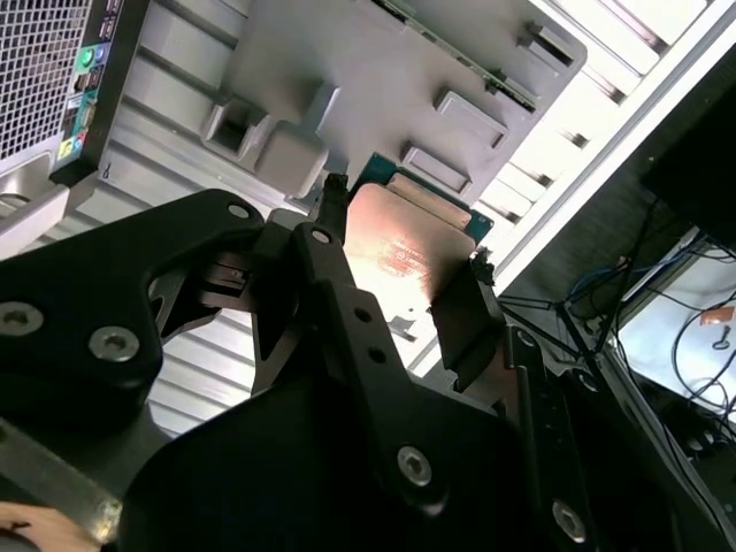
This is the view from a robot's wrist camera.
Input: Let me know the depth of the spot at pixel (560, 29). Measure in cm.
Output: Roughly 30.1 cm
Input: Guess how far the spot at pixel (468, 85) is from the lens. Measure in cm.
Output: Roughly 33.3 cm
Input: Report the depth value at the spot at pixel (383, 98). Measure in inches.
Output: Roughly 13.3 in
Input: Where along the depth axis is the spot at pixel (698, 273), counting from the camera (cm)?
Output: Roughly 124.0 cm
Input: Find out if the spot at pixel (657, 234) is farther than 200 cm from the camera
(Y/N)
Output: N
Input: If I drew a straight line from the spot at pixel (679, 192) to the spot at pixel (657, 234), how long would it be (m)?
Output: Roughly 0.219 m
